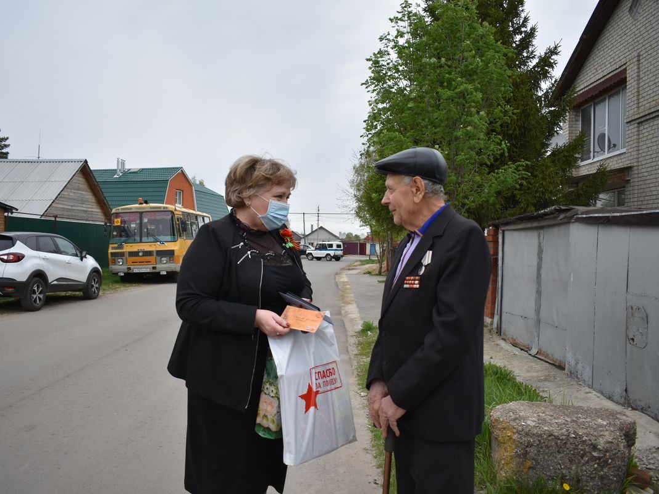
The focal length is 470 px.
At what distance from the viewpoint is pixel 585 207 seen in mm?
5310

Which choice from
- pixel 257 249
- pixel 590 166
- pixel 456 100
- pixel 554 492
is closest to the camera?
pixel 257 249

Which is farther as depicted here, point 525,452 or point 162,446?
point 162,446

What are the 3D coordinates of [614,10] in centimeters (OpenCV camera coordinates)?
(728, -606, 1222)

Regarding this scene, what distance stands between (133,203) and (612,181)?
28.0 meters

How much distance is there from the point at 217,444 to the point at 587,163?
45.1ft

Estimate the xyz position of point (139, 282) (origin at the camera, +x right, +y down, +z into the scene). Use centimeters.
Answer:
(-720, 134, 1767)

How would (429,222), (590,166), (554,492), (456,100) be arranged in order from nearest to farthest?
(429,222)
(554,492)
(456,100)
(590,166)

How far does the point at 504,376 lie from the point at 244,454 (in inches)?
142

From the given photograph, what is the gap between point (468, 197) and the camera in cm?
794

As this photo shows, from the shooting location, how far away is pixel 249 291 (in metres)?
2.23

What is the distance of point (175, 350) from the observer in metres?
2.36

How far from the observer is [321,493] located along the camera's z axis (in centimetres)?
319

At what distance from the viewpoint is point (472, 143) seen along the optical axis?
696 cm

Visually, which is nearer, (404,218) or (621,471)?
(404,218)

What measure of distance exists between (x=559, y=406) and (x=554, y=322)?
2954 mm

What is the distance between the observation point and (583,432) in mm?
2844

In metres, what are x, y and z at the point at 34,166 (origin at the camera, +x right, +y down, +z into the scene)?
(-14.82, -4.05, 23.40)

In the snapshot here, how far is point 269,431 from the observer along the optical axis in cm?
218

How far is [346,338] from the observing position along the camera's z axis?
28.5 feet

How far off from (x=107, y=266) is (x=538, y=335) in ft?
68.6

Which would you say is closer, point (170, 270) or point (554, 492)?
point (554, 492)

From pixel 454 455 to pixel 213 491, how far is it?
1158mm
